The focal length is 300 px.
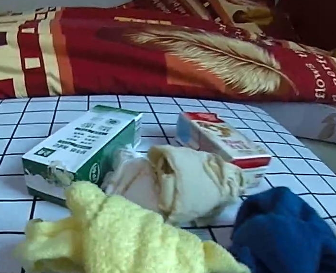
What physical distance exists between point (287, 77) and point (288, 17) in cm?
103.6

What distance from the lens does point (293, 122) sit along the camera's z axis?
2.094 ft

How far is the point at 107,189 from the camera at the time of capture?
0.209 meters

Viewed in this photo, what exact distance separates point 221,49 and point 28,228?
1.720 feet

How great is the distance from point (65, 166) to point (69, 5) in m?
1.817

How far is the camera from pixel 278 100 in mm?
589

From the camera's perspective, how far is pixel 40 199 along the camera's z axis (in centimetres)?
22.0

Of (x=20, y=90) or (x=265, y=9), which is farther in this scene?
(x=265, y=9)

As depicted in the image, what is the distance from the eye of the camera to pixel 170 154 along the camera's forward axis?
0.190 m

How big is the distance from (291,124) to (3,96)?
1.934 feet

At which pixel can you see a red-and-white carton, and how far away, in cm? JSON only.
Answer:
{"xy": [223, 142], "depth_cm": 28.0}

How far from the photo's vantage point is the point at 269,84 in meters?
0.562

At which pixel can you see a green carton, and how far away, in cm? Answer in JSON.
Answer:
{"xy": [84, 150], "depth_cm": 22.8}

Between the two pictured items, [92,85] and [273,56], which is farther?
[273,56]

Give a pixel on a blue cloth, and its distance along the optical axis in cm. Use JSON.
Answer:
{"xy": [287, 246], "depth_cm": 14.6}

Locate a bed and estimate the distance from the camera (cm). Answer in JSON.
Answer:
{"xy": [107, 49], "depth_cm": 47.8}

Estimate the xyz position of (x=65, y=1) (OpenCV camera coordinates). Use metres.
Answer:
(-0.623, -0.909, 1.676)

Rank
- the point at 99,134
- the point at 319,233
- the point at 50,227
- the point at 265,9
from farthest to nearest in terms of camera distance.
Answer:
the point at 265,9, the point at 99,134, the point at 319,233, the point at 50,227

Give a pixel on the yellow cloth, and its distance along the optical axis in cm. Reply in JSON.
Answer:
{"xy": [141, 264], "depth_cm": 9.6}

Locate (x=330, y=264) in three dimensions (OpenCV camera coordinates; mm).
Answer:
(109, 76, 156)

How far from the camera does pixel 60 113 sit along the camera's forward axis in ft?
1.245

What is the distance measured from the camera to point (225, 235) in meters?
0.214
